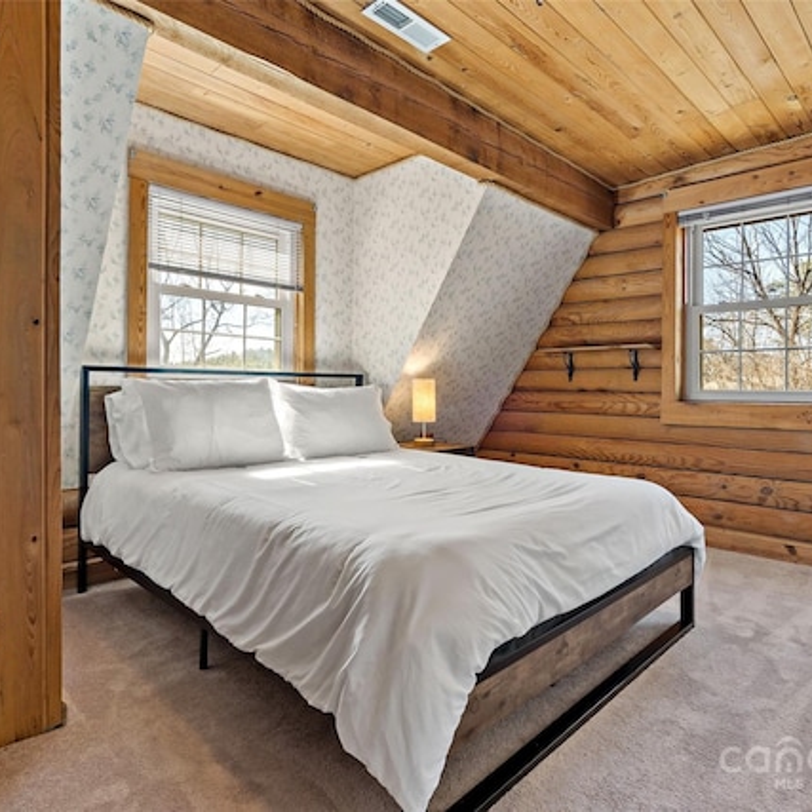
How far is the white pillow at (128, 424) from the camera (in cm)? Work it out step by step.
Opposite edges: (121, 389), (130, 468)
Real size ≈ 38.1 cm
Size in the image = √((130 - 121)² + (468 - 389)²) = 80 px
Focal length ≈ 590 px
Depth = focal length × real size / size in the image = 590 × 38.1 / 80 = 281.0 cm
